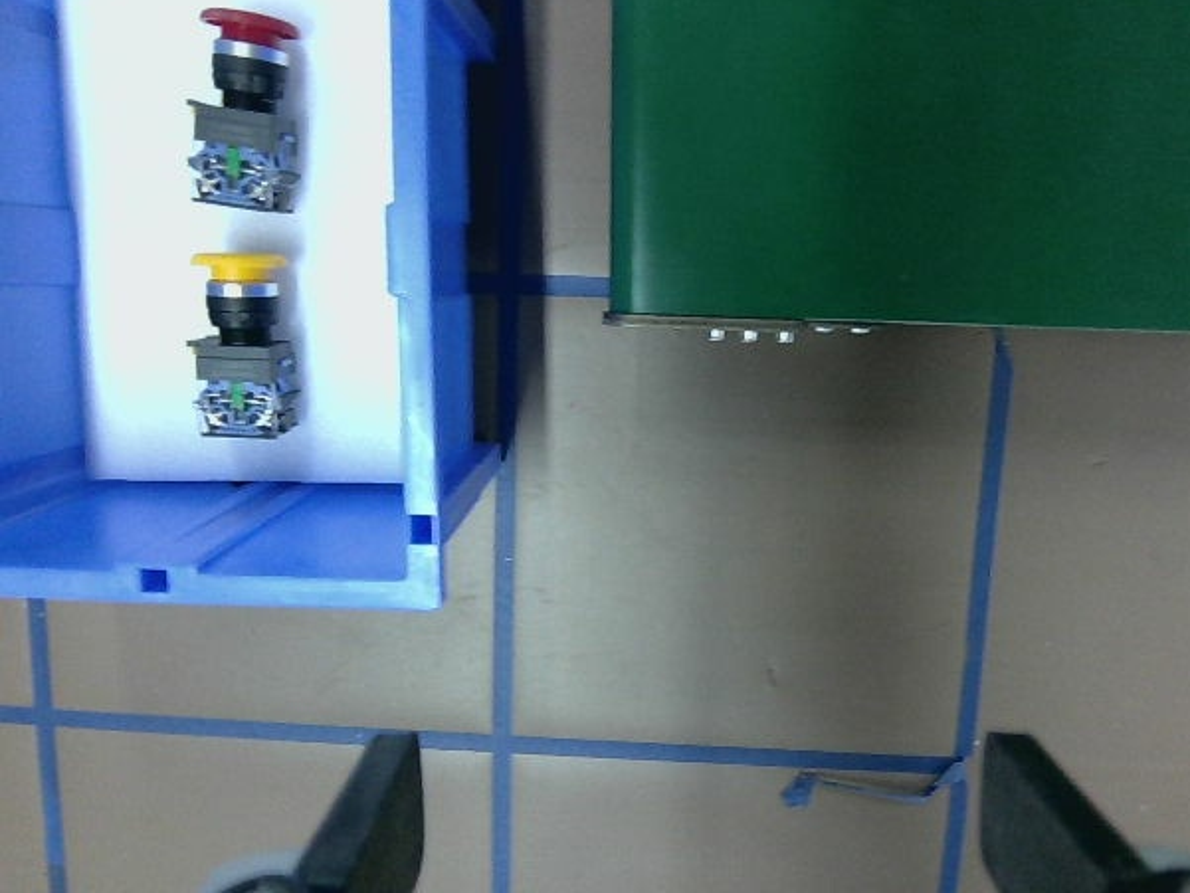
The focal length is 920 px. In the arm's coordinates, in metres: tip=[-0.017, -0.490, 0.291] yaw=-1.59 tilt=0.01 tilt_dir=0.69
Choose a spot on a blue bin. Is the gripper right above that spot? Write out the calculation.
Blue bin: at (82, 537)
Going straight down, the gripper lands at: (672, 474)
Gap right in the picture ~ -0.233 m
Gap up in the picture ~ -0.004 m
Picture right, in the arm's axes = (cos(yaw), sin(yaw)) = (cos(-1.59), sin(-1.59)) = (-0.019, -1.000)
Picture up, in the arm's axes = (-sin(yaw), cos(yaw)) = (1.000, -0.019)
Move = gap right * picture right + gap up * picture up = -0.233 * (-0.019, -1.000) + (-0.004) * (1.000, -0.019) = (0.000, 0.233) m
Goal = tip + move = (-0.017, -0.490) + (0.000, 0.233) = (-0.017, -0.257) m
Length of the move = sqrt(0.000**2 + 0.233**2) = 0.233 m
Lined up (within 0.02 m)? 0.233 >= 0.02, so no
